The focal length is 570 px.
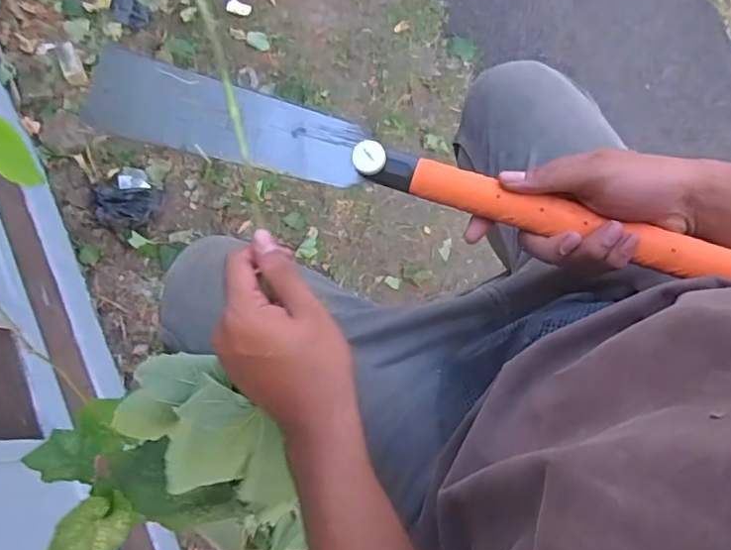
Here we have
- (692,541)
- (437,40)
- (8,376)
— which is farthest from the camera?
(437,40)

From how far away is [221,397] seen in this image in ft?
1.657

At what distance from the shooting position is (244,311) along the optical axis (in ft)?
1.239

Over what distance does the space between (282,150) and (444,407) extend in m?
0.258

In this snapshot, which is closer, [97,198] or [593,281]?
[593,281]

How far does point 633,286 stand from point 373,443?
270 mm

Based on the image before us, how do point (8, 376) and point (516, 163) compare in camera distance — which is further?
point (8, 376)

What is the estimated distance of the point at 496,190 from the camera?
1.405ft

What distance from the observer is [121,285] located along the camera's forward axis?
92.69 inches

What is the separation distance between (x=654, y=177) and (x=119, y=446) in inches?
23.45

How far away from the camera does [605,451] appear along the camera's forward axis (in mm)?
218

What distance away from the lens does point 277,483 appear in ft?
1.611

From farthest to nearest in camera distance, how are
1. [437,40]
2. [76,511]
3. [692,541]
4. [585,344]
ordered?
1. [437,40]
2. [76,511]
3. [585,344]
4. [692,541]

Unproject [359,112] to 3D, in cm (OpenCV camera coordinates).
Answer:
(-2.8, -73.8, 259.9)

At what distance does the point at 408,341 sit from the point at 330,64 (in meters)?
2.435

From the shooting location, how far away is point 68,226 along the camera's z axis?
95.05 inches

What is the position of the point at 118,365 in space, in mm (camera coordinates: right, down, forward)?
(-943, 345, 2192)

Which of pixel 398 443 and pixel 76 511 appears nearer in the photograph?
pixel 398 443

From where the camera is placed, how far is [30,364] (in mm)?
1668

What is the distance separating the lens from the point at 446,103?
101.67 inches

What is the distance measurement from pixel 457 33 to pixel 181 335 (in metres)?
2.417

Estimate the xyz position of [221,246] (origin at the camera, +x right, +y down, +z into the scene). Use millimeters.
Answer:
(-156, -31, 622)

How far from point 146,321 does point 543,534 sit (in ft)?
7.588
